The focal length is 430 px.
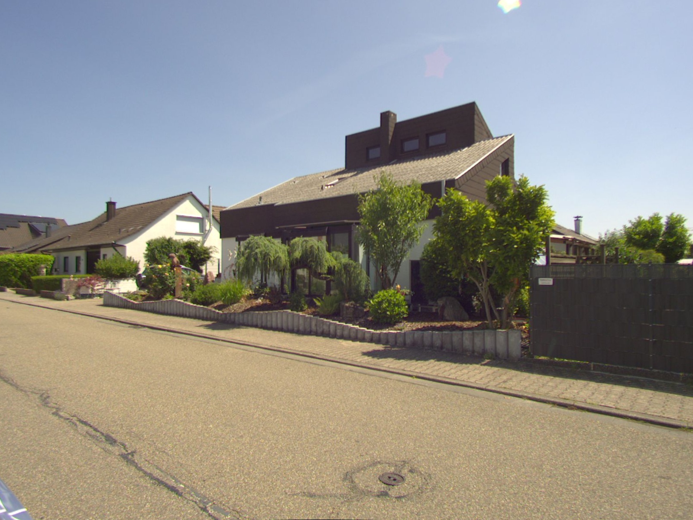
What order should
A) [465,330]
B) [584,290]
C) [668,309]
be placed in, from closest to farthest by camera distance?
[668,309] < [584,290] < [465,330]

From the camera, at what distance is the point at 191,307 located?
43.5 feet

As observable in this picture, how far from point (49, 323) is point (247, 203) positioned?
11167mm

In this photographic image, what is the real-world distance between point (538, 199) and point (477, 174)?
7009 mm

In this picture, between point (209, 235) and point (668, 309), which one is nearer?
point (668, 309)

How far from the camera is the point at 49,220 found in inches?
2663

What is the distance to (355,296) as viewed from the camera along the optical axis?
11345 millimetres

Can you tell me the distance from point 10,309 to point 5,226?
56.8m

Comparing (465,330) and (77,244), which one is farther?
(77,244)

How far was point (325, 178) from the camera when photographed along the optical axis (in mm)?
21825

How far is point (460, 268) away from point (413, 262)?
2.62 m

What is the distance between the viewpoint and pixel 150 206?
3389 cm

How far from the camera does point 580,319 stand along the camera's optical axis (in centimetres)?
660

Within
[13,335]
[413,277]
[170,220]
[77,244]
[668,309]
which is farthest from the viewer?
[77,244]

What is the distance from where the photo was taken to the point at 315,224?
16496mm

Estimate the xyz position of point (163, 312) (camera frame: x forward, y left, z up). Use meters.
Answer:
(14.34, 6.19, -1.73)

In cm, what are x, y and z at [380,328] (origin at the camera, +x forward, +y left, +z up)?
(964, -75, -147)

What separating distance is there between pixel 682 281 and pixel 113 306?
57.8 feet

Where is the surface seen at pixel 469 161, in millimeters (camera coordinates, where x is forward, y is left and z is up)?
(14851, -4152, 3245)

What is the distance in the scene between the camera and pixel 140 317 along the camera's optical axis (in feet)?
45.0

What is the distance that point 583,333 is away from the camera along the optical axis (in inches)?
257

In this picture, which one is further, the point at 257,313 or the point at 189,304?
the point at 189,304

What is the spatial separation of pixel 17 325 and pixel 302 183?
14101mm
